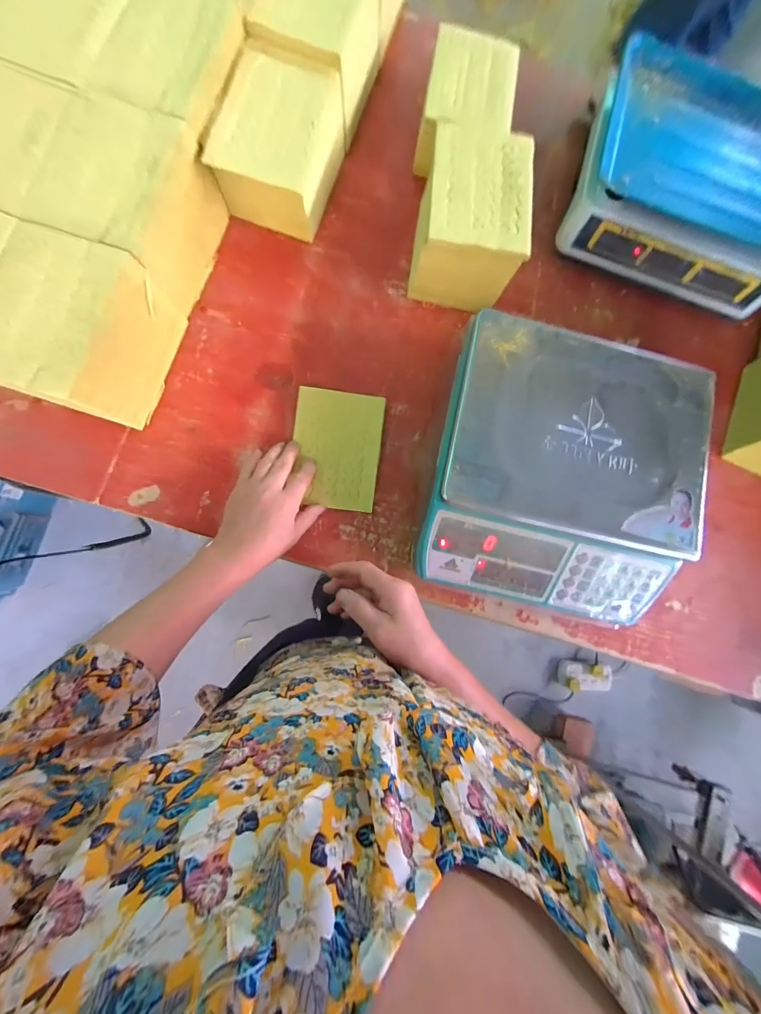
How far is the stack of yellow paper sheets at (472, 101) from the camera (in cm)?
49.6
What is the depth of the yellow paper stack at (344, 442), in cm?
45.4
